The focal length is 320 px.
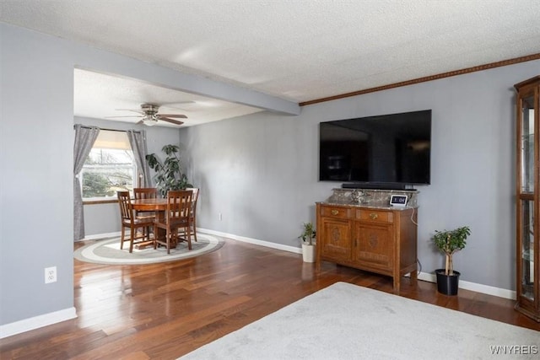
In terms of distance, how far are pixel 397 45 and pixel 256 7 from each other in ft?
4.46

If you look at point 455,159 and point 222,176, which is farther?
point 222,176

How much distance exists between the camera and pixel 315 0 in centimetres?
209

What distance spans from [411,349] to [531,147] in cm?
207

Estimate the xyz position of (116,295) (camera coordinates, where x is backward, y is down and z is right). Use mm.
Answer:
(-3176, 1153, -1536)

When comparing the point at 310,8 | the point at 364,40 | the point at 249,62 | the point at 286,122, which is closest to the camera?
the point at 310,8

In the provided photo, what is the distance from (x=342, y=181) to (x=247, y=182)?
2.03 meters

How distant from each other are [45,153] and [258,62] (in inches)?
81.7

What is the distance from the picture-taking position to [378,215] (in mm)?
3502

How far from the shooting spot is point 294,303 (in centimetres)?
297

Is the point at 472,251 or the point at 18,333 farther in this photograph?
the point at 472,251

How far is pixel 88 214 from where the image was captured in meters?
5.97

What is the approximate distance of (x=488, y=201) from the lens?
3.28 meters

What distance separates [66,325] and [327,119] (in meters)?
3.86

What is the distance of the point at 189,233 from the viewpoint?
512cm

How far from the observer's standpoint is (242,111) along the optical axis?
220 inches

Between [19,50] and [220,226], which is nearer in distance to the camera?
[19,50]

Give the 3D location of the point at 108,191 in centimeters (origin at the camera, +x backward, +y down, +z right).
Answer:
(-640, 24, -325)

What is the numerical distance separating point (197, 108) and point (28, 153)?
306 cm

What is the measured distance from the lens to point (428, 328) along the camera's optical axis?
248 centimetres

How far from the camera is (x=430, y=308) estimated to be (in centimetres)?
286

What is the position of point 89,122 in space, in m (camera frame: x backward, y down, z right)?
(-6.03, -1.09, -3.41)

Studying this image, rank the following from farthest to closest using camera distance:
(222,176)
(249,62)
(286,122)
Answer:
(222,176)
(286,122)
(249,62)
